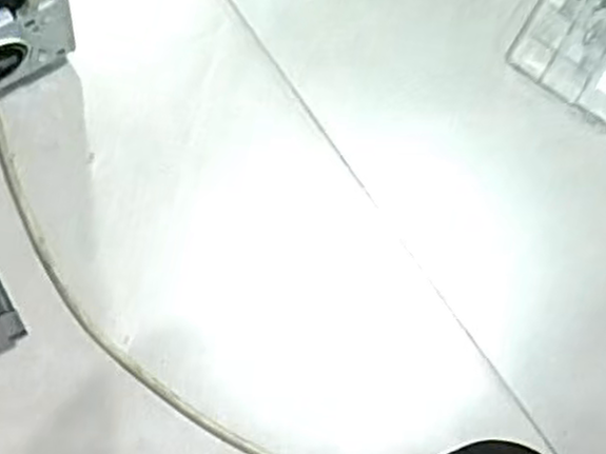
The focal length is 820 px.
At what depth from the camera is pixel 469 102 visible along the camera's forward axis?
2.245 ft

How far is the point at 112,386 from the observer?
574 millimetres

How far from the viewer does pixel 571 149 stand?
69.0 centimetres

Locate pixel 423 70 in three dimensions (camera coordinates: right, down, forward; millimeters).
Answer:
(94, -123, 681)

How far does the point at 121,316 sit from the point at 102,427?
81 millimetres

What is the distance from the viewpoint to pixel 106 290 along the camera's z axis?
59.1 centimetres

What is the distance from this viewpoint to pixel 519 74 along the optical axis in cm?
68.6

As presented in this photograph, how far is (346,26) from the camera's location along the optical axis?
2.239ft

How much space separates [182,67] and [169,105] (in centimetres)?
3.1

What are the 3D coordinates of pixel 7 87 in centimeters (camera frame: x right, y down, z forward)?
(-21.5, -10.1, 60.1)

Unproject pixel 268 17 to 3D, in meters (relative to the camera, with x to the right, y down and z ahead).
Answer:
(-0.029, -0.166, 0.679)

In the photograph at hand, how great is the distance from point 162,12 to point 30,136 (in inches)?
5.63

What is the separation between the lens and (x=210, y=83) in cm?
65.2

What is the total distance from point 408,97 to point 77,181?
0.889 ft

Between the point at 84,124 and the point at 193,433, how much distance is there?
0.240 meters

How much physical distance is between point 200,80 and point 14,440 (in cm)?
30.4

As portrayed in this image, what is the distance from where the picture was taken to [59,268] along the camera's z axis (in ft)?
1.913

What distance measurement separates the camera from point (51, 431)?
0.563 m
